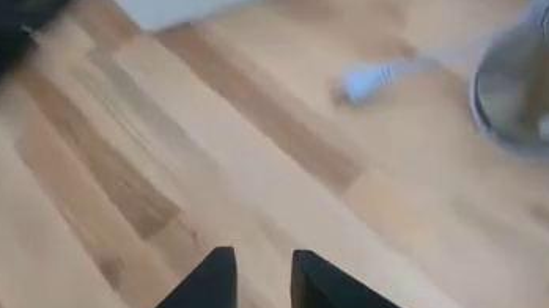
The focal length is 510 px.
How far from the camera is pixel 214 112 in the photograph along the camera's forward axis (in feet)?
1.462

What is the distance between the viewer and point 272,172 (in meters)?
0.408

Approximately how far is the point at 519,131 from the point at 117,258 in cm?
31.1

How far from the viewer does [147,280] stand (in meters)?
0.391

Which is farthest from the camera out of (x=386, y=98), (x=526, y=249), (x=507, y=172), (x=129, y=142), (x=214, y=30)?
(x=214, y=30)

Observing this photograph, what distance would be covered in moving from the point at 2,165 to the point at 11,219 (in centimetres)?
6.3

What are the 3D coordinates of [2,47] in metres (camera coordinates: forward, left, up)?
(0.517, 0.288, 0.113)

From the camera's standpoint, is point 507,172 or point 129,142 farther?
point 129,142

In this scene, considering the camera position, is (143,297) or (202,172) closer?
(143,297)

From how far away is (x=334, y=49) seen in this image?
444mm

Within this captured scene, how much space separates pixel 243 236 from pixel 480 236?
0.164 metres

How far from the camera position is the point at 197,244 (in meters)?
0.395

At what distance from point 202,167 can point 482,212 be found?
0.693 feet

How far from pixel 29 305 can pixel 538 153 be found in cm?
40.3

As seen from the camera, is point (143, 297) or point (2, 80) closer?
point (143, 297)

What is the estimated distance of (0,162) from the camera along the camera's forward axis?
1.568 feet

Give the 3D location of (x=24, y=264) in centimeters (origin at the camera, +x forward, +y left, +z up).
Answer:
(42.2, 21.9, -9.7)

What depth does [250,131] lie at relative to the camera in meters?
0.428

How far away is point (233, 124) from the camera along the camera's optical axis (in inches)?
17.15

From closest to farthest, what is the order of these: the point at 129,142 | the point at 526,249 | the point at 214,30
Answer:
1. the point at 526,249
2. the point at 129,142
3. the point at 214,30

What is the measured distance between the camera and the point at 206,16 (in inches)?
19.47

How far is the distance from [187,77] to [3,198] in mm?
209

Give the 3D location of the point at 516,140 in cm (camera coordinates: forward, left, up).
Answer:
(36.6, -16.1, 0.8)
